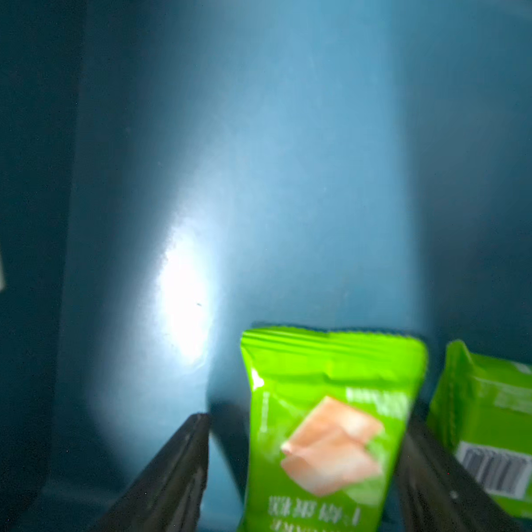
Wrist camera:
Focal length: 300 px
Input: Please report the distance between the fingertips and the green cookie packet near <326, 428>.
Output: ~0.6in
